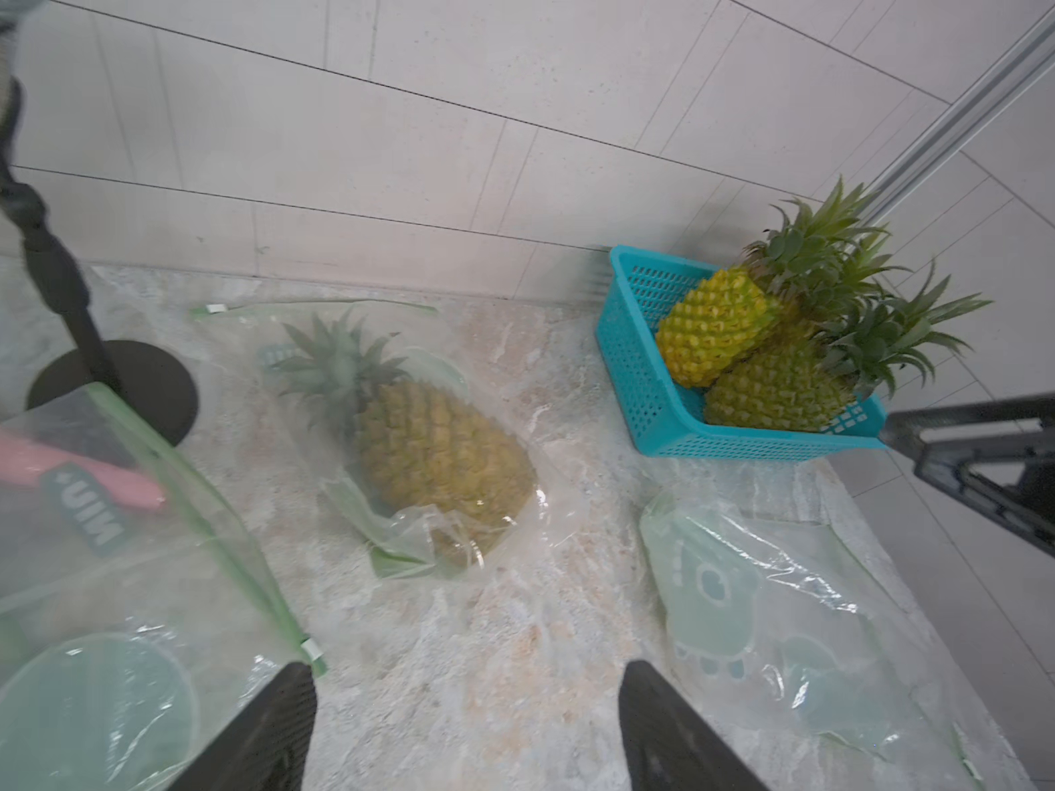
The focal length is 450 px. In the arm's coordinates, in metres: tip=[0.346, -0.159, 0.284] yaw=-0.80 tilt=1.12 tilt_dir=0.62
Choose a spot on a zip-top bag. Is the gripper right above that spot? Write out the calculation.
Zip-top bag: at (457, 540)
Where the gripper would land: (346, 740)
Offset right in the picture: about 0.045 m
Offset up in the picture: about 0.099 m
Picture right, in the arm's axes = (cos(yaw), sin(yaw)) = (cos(-0.80), sin(-0.80)) = (0.697, -0.717)
Picture up, in the arm's axes = (-sin(yaw), cos(yaw)) = (0.717, 0.697)
Move = offset right * picture right + offset up * picture up = 0.045 * (0.697, -0.717) + 0.099 * (0.717, 0.697) = (0.102, 0.037) m
Target = tip + move = (0.346, -0.159) + (0.102, 0.037) = (0.448, -0.122) m
Distance to move = sqrt(0.102^2 + 0.037^2) = 0.109 m
Lined up (within 0.02 m)? 0.109 >= 0.02, so no
